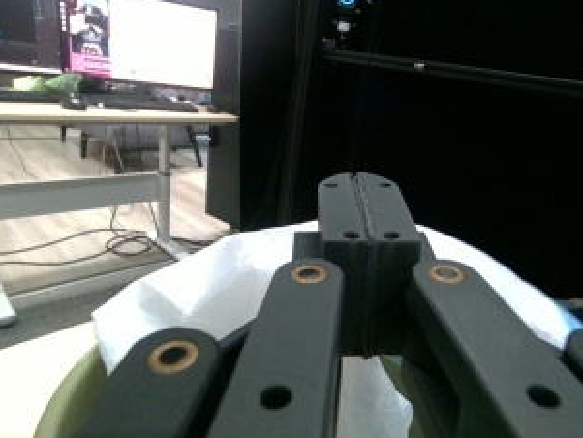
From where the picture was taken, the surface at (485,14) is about 4 feet away.
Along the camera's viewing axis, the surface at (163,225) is 7 feet out.
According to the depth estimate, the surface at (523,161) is 4 feet from the camera.
